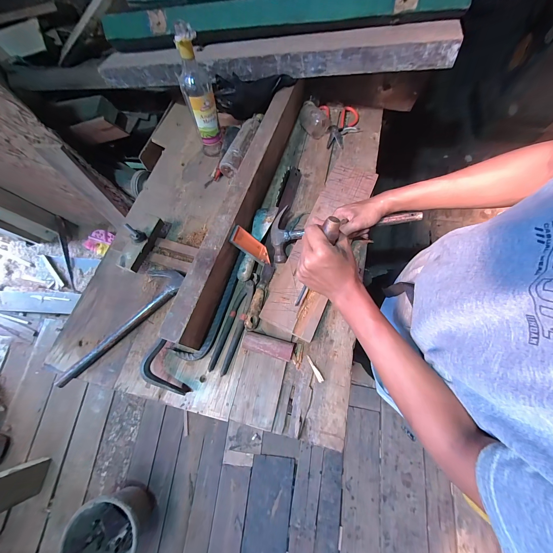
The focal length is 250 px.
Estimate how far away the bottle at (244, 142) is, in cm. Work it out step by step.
Edges: (257, 114), (223, 176)
Real size across the line of sight ≈ 19.9 cm
Size in the image = sqrt((257 - 223)^2 + (176 - 114)^2) = 71 px
Depth = focal length * real size / size in the image = 250 * 19.9 / 71 = 70.1 cm
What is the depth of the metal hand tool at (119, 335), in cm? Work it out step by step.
Edges: (161, 270), (60, 388)
Real size across the line of sight ≈ 33.6 cm
Size in the image = sqrt((161 - 60)^2 + (388 - 270)^2) = 155 px
Depth = focal length * real size / size in the image = 250 * 33.6 / 155 = 54.2 cm
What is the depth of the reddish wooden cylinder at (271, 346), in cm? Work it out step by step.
Edges: (243, 338), (293, 353)
Real size across the line of sight ≈ 10.5 cm
Size in the image = sqrt((293 - 243)^2 + (353 - 338)^2) = 52 px
Depth = focal length * real size / size in the image = 250 * 10.5 / 52 = 50.5 cm
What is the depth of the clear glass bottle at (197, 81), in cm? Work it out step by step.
Edges: (176, 22), (216, 156)
Real size across the line of sight ≈ 35.0 cm
Size in the image = sqrt((216 - 176)^2 + (156 - 22)^2) = 140 px
Depth = focal length * real size / size in the image = 250 * 35.0 / 140 = 62.5 cm
